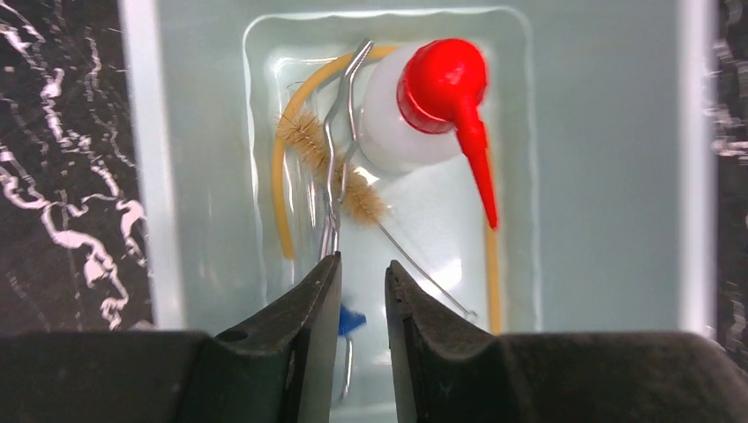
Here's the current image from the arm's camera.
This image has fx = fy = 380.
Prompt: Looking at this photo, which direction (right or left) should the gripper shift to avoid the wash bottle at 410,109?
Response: left

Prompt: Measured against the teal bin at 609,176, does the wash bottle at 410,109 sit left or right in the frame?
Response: left

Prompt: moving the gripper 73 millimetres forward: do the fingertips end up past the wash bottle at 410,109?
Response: yep

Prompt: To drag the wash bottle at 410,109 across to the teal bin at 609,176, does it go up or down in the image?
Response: down

